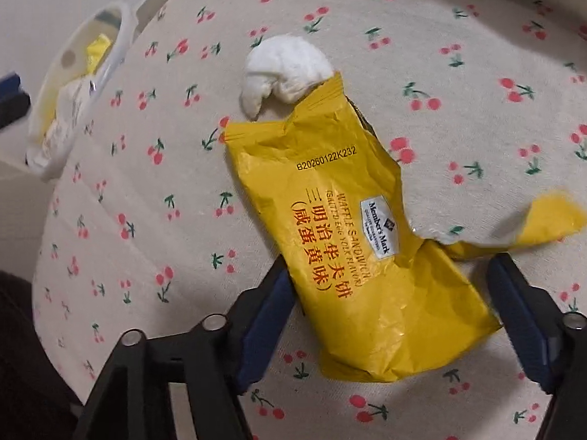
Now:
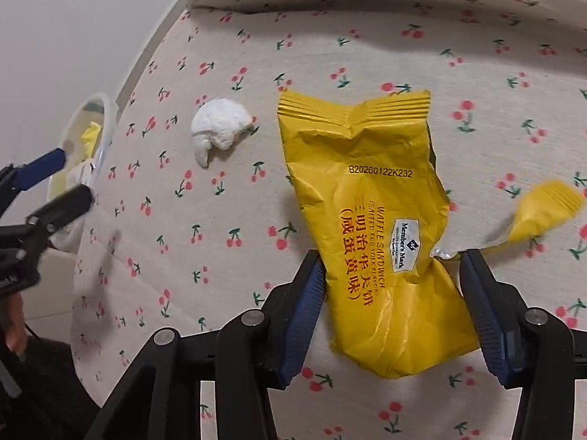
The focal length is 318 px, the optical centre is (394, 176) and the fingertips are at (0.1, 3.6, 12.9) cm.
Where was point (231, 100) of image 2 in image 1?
[308, 42]
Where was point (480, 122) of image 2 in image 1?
out of view
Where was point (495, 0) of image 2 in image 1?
out of view
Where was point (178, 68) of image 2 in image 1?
out of view
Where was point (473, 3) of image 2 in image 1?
out of view
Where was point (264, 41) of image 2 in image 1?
out of view
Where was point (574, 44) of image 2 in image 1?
out of view
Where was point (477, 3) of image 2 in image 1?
out of view
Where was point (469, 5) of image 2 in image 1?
out of view
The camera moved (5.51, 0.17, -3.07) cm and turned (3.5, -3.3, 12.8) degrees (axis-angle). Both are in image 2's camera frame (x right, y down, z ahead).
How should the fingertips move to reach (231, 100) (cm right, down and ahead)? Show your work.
In image 1: (308, 42)
Lens distortion: too large to triangulate
Depth ≈ 17.3 cm
Right of the camera ≈ -10.0 cm
Down from the camera ≈ -4.7 cm
Offset = (right, down, depth) - fingertips = (-10.0, -4.7, 17.3) - (0.1, 3.6, 12.9) = (-10.1, -8.3, 4.4) cm
Between the fingers? no
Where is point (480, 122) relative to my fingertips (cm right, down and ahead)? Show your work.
In image 1: out of view, so can't triangulate
Depth ≈ 15.6 cm
Right of the camera ≈ 4.4 cm
Down from the camera ≈ -2.8 cm
Offset = (right, down, depth) - fingertips = (4.4, -2.8, 15.6) - (0.1, 3.6, 12.9) = (4.3, -6.4, 2.7) cm
Between the fingers? no
